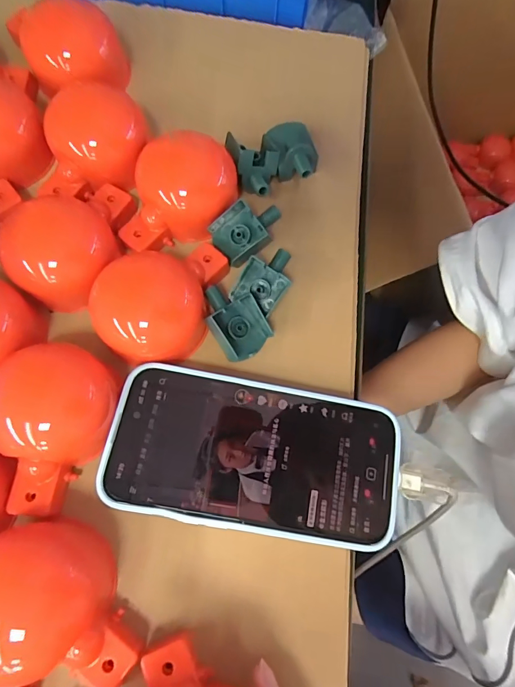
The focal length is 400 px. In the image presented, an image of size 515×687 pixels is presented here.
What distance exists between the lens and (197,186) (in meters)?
0.246

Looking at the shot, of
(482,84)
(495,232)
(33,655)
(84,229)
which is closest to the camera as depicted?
(33,655)

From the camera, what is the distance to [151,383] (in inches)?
8.54

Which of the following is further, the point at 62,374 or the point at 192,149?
the point at 192,149

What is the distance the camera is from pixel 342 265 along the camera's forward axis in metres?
0.263

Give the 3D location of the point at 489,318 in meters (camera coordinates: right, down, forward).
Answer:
(0.180, -0.019, 0.303)

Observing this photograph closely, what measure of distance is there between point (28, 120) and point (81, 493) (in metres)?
0.226

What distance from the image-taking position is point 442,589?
1.181ft

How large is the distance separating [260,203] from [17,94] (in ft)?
0.531

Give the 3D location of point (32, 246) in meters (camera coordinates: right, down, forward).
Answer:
(-0.123, -0.053, 0.230)

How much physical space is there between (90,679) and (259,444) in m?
0.121

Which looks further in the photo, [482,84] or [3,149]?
[482,84]

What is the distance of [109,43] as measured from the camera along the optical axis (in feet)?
0.919

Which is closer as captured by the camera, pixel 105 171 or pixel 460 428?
pixel 105 171

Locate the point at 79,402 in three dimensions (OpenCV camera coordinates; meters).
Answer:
(-0.090, 0.030, 0.207)

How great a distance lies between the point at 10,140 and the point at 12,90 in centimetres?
3.2

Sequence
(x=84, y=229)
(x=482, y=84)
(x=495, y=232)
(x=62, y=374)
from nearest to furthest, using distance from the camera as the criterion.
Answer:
(x=62, y=374) → (x=84, y=229) → (x=495, y=232) → (x=482, y=84)

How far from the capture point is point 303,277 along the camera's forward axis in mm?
258

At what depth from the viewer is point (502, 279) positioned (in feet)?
0.933

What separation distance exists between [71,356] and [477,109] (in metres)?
0.809

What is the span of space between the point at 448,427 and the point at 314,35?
360mm

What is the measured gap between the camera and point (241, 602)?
0.640 feet

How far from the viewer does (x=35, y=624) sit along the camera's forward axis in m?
0.171
